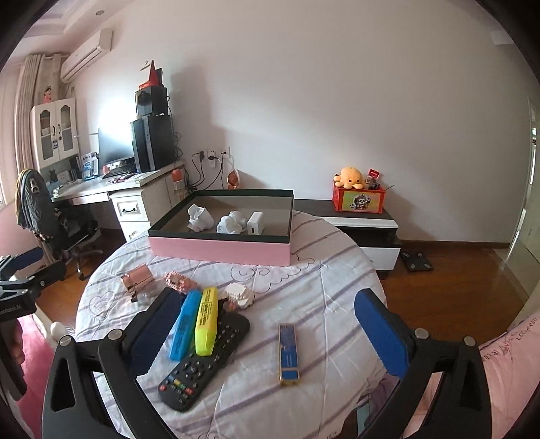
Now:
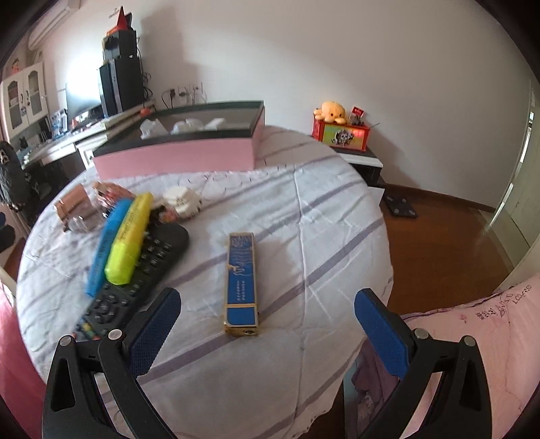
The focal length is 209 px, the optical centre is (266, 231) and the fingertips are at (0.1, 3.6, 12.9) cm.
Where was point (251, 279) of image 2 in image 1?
[294, 353]
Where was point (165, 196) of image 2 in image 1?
[228, 292]
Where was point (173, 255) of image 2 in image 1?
[239, 336]
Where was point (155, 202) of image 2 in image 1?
[219, 294]
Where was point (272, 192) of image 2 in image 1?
[305, 288]
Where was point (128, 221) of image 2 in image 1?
[204, 311]
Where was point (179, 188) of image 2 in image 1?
[237, 285]
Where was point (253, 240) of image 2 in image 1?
[295, 329]
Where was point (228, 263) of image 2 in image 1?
[279, 343]
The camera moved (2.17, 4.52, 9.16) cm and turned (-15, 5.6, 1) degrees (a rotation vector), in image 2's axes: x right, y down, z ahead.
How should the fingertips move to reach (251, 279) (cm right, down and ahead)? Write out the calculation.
In image 1: (294, 353)
Lens distortion: too large to triangulate
Depth ≈ 13.2 cm
Right of the camera = (x - centre x) × depth / focal length = (251 - 266) × 13.2 / 209 = -0.9 cm
Down from the camera = (y - centre y) × depth / focal length = (279 - 231) × 13.2 / 209 = 3.0 cm
From the fingertips = (right, down, depth) - fingertips = (-0.9, 3.0, 13.2) - (0.1, 3.6, 12.9) = (-1.0, -0.6, 0.3) cm
Would closing now pinch that exact spot? yes
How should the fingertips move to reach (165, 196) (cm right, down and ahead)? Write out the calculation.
In image 1: (228, 292)
Lens distortion: too large to triangulate
Depth ≈ 18.9 cm
Right of the camera ≈ -10.1 cm
Down from the camera ≈ -3.5 cm
From the fingertips = (right, down, depth) - fingertips = (-10.1, -3.5, 18.9) - (0.1, 3.6, 12.9) = (-10.2, -7.1, 6.0) cm
Would closing now pinch that exact spot? no
